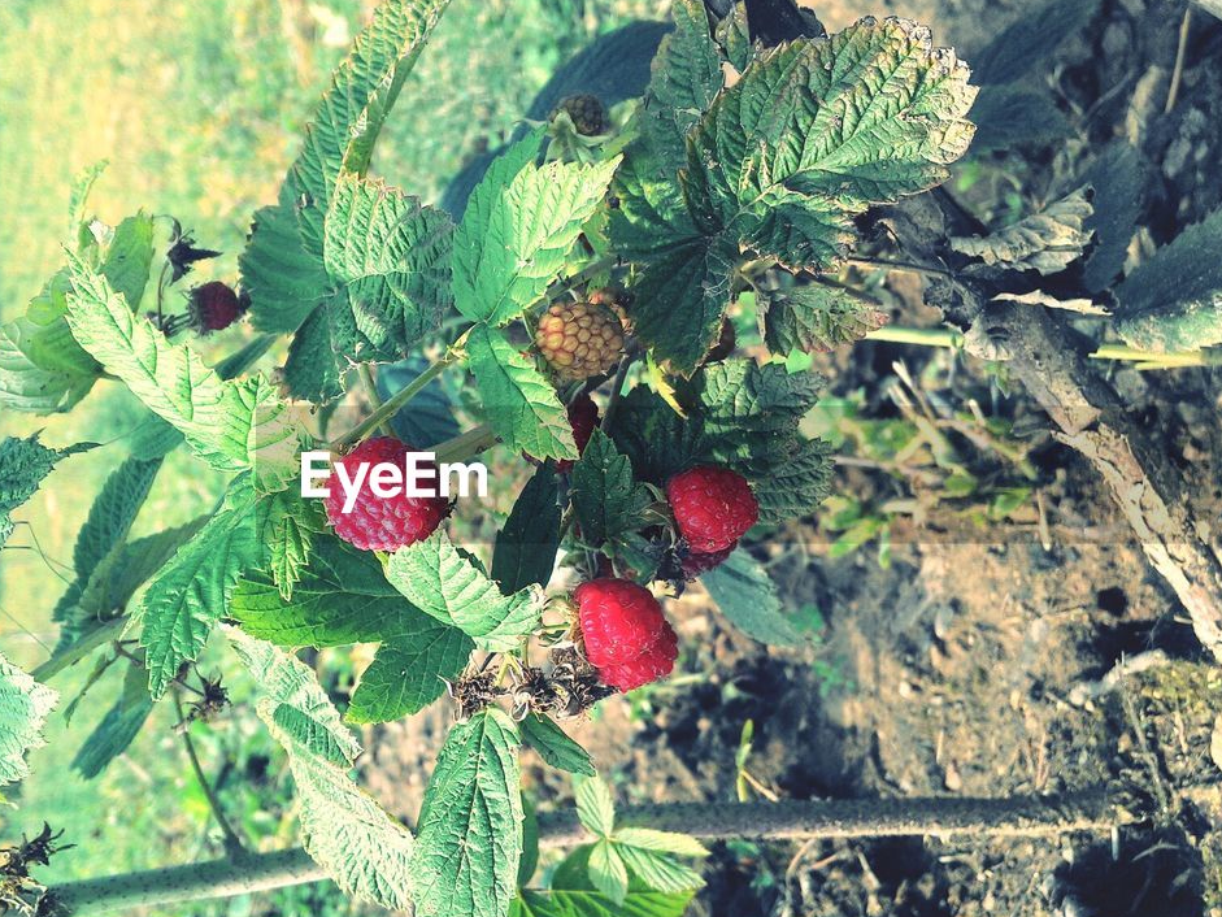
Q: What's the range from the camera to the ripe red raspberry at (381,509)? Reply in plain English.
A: Measured from the camera, the ripe red raspberry at (381,509) is 231 millimetres away.
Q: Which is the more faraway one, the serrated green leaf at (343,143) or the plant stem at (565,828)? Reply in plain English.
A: As for the serrated green leaf at (343,143) and the plant stem at (565,828), the farther away is the plant stem.
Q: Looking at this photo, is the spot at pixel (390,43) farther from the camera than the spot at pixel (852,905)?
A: No
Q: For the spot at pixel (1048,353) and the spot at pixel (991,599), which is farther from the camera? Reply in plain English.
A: Measured from the camera, the farther of the spot at pixel (1048,353) and the spot at pixel (991,599) is the spot at pixel (991,599).
